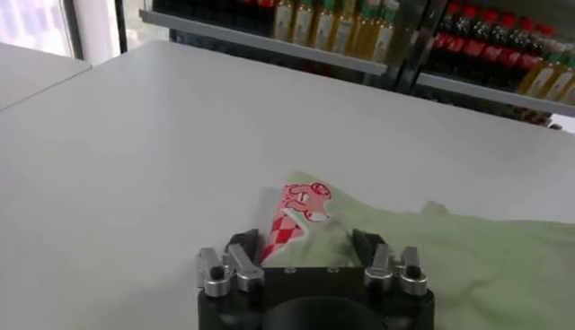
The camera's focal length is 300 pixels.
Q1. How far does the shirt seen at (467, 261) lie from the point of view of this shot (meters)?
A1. 0.266 meters

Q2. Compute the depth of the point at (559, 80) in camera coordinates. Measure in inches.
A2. 42.9 inches

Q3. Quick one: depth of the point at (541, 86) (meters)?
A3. 1.110 meters

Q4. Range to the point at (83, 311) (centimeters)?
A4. 17.9 centimeters

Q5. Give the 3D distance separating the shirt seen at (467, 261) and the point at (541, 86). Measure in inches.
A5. 48.3 inches

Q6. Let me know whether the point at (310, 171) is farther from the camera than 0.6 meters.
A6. No

